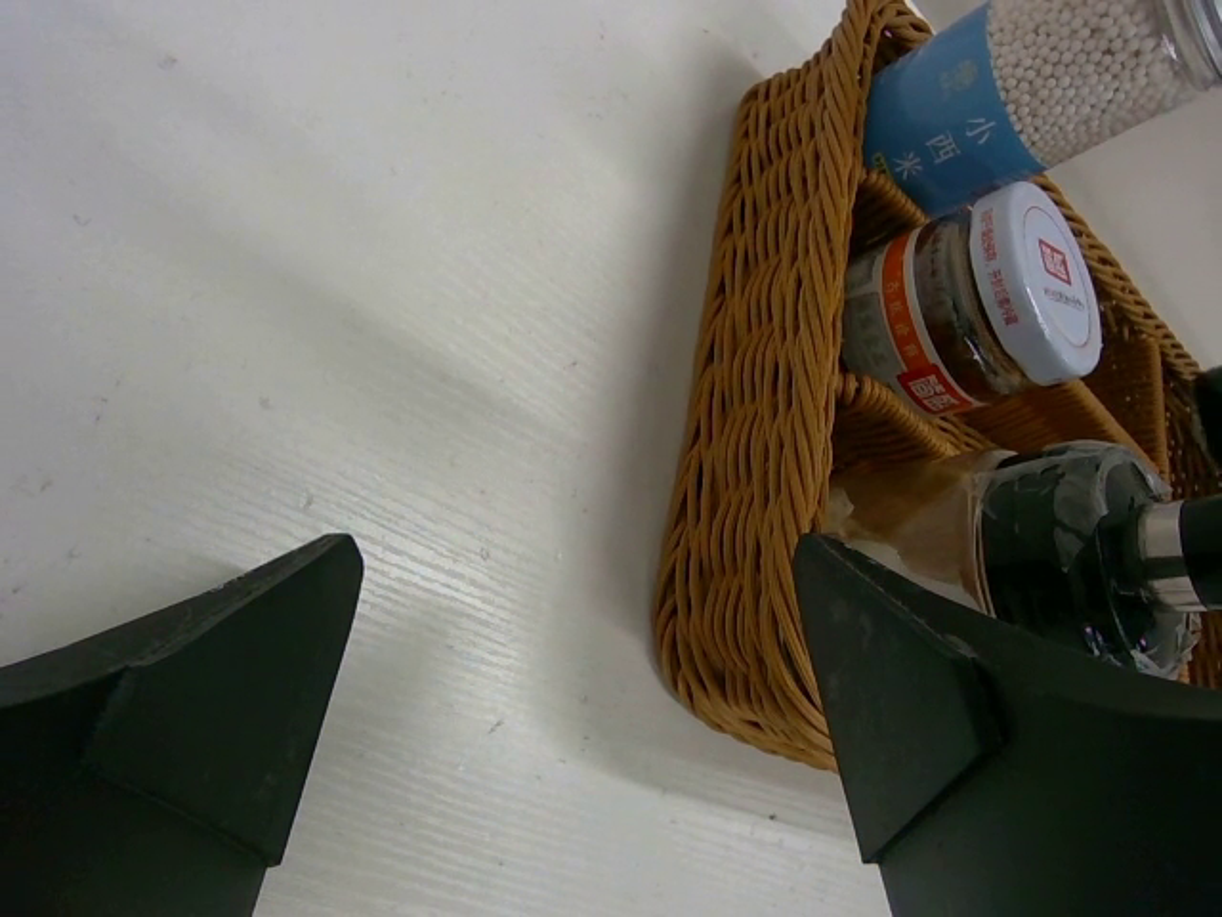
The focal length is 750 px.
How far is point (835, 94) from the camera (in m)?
0.252
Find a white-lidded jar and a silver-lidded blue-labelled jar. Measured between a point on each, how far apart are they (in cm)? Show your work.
White-lidded jar: at (974, 310), depth ≈ 21.3 cm
Silver-lidded blue-labelled jar: at (1033, 81), depth ≈ 22.7 cm
Gap across the image ≈ 7.8 cm
Depth gap = 22.7 − 21.3 = 1.4 cm
Total distance = √(gap across the image² + depth gap²) = √(7.8² + 1.4²) = 7.9 cm
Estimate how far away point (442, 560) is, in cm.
19.6
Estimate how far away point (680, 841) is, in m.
0.222
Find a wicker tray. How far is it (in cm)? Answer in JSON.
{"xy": [778, 419], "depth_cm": 21.2}
